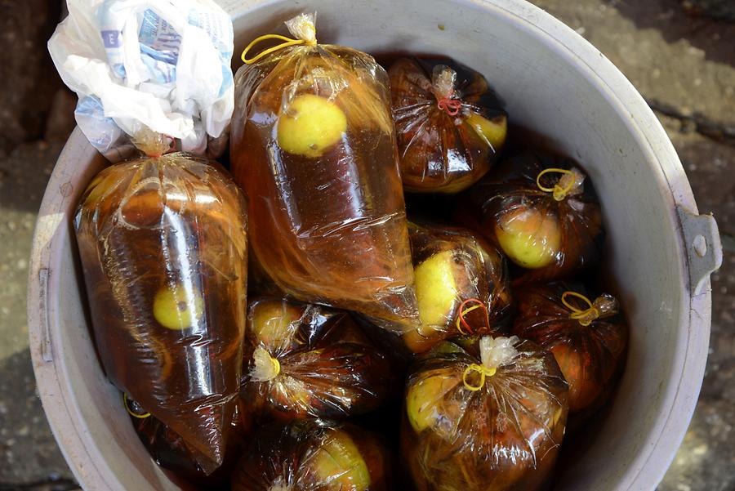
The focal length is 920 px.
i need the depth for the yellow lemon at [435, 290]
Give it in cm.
61.5 centimetres
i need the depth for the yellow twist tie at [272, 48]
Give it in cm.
60.2 centimetres
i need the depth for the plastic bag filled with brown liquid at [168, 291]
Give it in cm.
55.0 centimetres
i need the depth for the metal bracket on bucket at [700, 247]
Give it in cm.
55.5 centimetres
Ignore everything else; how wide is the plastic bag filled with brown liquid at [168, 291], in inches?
3.8 inches
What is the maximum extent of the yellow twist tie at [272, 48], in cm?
4.9 centimetres
